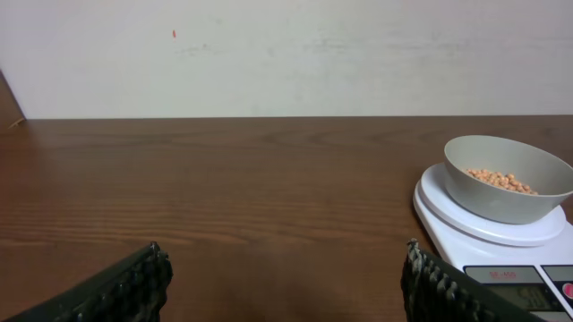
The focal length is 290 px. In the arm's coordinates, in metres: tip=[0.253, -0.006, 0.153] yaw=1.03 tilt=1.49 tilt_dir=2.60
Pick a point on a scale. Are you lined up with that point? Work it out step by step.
Scale: at (514, 256)
Where the gripper would land if it went straight down: below the picture
Gap right in the picture: about 0.212 m
Gap up in the picture: about 0.124 m
Picture right, in the arm's axes = (cos(yaw), sin(yaw)) = (cos(1.03), sin(1.03)) = (0.515, 0.857)
Picture up, in the arm's axes = (-sin(yaw), cos(yaw)) = (-0.857, 0.515)
Move = gap right * picture right + gap up * picture up = 0.212 * (0.515, 0.857) + 0.124 * (-0.857, 0.515) = (0.003, 0.246) m
Target = tip + move = (0.253, -0.006) + (0.003, 0.246) = (0.256, 0.240) m
Distance to move = sqrt(0.003^2 + 0.246^2) = 0.246 m
Lined up (within 0.02 m)? 0.246 >= 0.02, so no
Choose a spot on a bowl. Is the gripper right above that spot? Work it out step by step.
Bowl: at (494, 153)
Where the gripper would land if it went straight down: below the picture
Gap right in the picture: about 0.247 m
Gap up in the picture: about 0.239 m
Picture right, in the arm's axes = (cos(yaw), sin(yaw)) = (cos(1.03), sin(1.03)) = (0.515, 0.857)
Picture up, in the arm's axes = (-sin(yaw), cos(yaw)) = (-0.857, 0.515)
Move = gap right * picture right + gap up * picture up = 0.247 * (0.515, 0.857) + 0.239 * (-0.857, 0.515) = (-0.078, 0.335) m
Target = tip + move = (0.253, -0.006) + (-0.078, 0.335) = (0.175, 0.329) m
Distance to move = sqrt((-0.078)^2 + 0.335^2) = 0.344 m
Lined up (within 0.02 m)? 0.344 >= 0.02, so no
